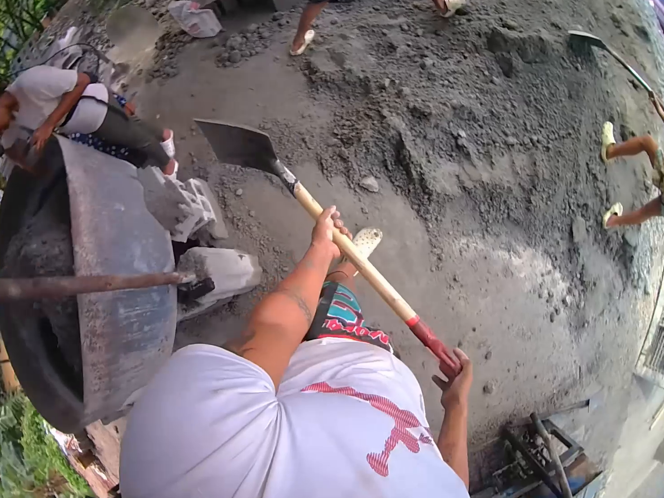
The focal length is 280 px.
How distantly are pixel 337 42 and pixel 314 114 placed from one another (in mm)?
634

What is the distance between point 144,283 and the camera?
69.1 centimetres

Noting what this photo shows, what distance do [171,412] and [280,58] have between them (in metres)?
2.15

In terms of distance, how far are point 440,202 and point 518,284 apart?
73.3 cm

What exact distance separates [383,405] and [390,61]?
1.84 m

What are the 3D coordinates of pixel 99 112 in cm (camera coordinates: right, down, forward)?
(-106.3, -63.6, 81.7)

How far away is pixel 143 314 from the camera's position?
2.619ft

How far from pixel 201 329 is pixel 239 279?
2.305 ft

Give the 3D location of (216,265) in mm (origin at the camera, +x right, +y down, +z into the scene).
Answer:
(-464, 65, 1045)

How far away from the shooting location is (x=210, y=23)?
70.52 inches

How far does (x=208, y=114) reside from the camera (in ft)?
5.60

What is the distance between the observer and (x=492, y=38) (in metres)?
1.09

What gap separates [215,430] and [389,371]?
32.6cm

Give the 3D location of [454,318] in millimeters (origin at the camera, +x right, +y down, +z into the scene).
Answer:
(697, 388, 1425)

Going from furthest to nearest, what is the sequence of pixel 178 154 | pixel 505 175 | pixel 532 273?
pixel 178 154
pixel 532 273
pixel 505 175

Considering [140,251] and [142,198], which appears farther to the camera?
[142,198]

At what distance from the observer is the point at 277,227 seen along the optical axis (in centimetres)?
154.1

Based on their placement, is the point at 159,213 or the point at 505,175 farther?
the point at 505,175

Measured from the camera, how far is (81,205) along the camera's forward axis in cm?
54.2

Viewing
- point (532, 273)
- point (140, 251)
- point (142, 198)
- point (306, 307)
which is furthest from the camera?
point (532, 273)

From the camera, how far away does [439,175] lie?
139.1cm

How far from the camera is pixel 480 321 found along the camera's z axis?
4.630ft

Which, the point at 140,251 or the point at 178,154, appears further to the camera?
the point at 178,154
